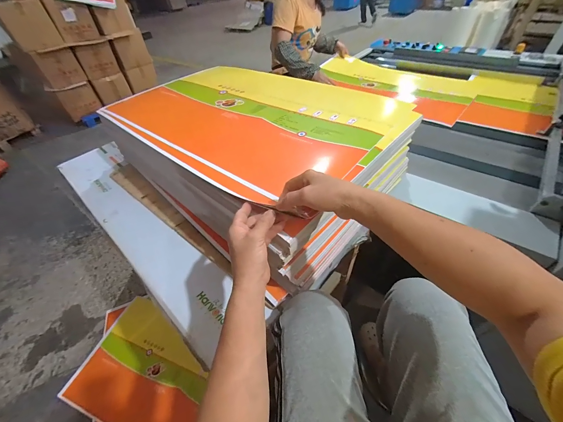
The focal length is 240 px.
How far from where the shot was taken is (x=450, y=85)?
1.246 m

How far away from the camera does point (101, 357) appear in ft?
3.828

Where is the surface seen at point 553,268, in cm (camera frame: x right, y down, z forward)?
(57.9, 12.3, 51.8)

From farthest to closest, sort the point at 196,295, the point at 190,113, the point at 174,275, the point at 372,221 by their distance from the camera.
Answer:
the point at 190,113, the point at 174,275, the point at 196,295, the point at 372,221

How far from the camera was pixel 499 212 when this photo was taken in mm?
611

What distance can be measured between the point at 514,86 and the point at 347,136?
3.466ft

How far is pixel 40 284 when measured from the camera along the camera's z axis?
144.2 cm

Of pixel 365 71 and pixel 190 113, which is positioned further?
pixel 365 71

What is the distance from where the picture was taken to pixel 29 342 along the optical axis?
123.6cm

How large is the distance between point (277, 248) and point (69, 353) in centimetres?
144.7

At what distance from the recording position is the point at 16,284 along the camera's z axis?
1.406 meters

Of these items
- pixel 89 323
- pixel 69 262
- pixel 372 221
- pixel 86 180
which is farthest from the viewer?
pixel 69 262

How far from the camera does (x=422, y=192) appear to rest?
66.6 cm

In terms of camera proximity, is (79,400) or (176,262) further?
(79,400)

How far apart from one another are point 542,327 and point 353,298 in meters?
1.072

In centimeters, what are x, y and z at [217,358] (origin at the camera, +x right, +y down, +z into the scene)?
(-8.0, 18.5, 30.4)

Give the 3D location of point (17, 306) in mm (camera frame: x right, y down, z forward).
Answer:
(-1459, 528, 1345)

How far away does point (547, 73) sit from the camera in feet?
3.631

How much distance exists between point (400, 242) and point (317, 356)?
0.690 ft

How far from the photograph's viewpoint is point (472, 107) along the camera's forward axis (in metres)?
1.005

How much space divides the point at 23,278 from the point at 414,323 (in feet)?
6.665

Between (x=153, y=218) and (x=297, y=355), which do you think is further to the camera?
(x=153, y=218)

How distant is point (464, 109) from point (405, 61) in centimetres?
67.2
